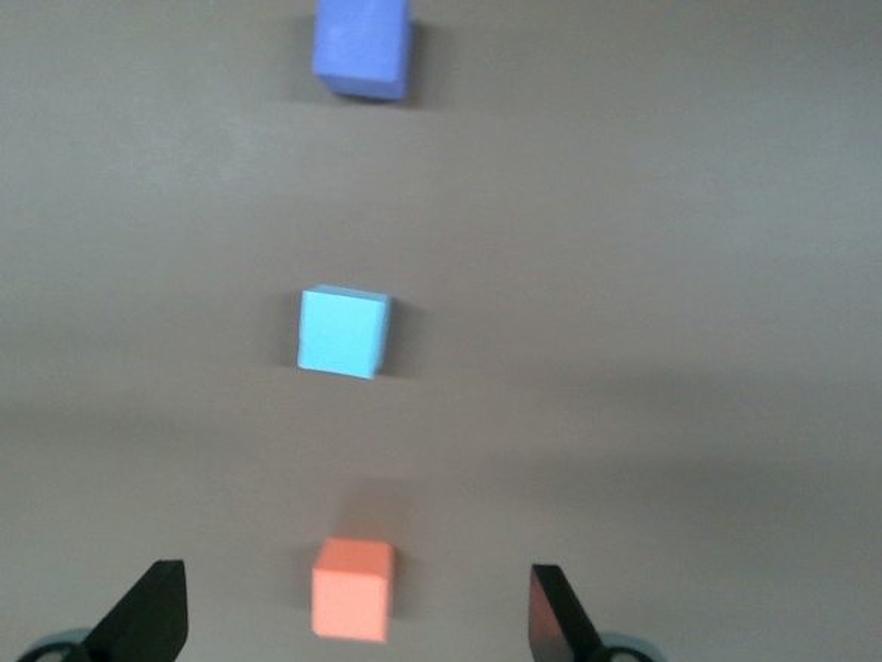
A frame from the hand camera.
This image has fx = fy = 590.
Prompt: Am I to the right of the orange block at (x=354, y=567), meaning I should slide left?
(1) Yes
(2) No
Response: 1

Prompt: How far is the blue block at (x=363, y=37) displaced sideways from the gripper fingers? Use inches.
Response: left by 0.6 in

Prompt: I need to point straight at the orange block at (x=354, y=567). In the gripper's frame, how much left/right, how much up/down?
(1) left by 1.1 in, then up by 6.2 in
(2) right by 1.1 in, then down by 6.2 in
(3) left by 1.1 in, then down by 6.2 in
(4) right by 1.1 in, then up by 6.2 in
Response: 3

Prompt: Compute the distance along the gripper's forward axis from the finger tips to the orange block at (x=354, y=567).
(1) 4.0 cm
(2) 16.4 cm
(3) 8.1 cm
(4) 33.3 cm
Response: 4

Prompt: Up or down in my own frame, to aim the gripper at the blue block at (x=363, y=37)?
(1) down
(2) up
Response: 2

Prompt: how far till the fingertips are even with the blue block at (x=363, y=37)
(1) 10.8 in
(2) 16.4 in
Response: 1

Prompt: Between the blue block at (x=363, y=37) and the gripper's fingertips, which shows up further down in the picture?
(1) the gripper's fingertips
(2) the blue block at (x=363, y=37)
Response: 1

